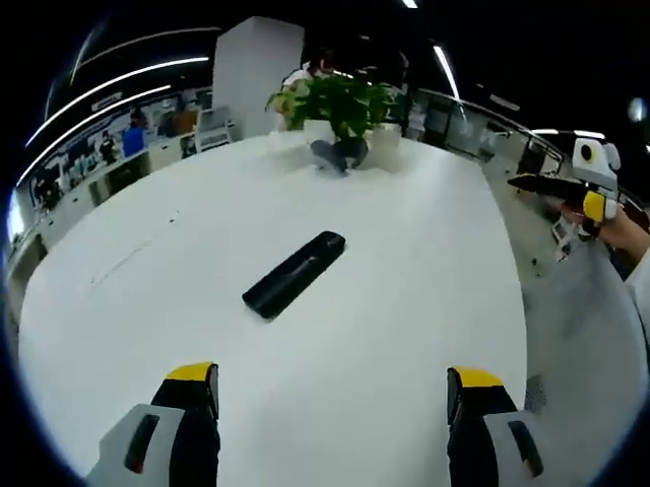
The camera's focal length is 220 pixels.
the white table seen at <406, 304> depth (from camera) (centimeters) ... 23
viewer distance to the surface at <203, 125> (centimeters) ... 166
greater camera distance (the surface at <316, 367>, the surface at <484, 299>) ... surface at <484, 299>
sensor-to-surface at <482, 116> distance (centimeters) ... 325
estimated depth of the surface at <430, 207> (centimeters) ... 43
